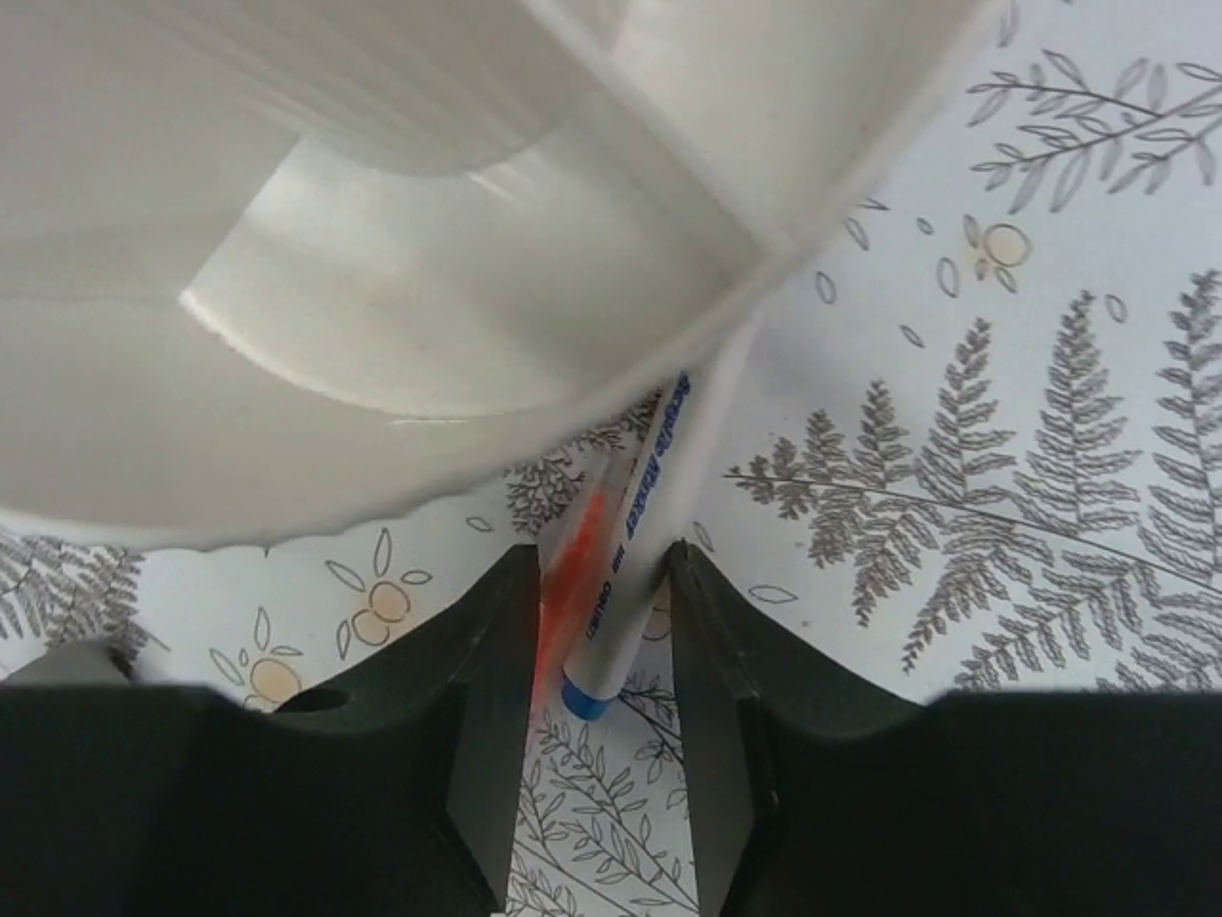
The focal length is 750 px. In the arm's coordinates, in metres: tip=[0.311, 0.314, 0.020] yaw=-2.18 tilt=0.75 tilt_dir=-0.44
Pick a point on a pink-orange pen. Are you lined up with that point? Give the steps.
Pink-orange pen: pixel (568, 574)
Spot straight below the gripper: (604, 563)
Gap right in the picture ≈ -0.009 m
Gap up in the picture ≈ -0.004 m
Picture right, in the arm's axes = (cos(yaw), sin(yaw)) = (cos(-2.18), sin(-2.18)) = (-0.572, -0.820)
Picture up, in the arm's axes = (-sin(yaw), cos(yaw)) = (0.820, -0.572)
Move = gap right × picture right + gap up × picture up = -0.009 × (-0.572, -0.820) + (-0.004) × (0.820, -0.572) = (0.002, 0.010) m
Goal = tip + move = (0.311, 0.314) + (0.002, 0.010) = (0.313, 0.324) m
Distance to move = √(0.002² + 0.010²) = 0.010 m
Lined up (within 0.02 m)? 0.010 < 0.02, so yes
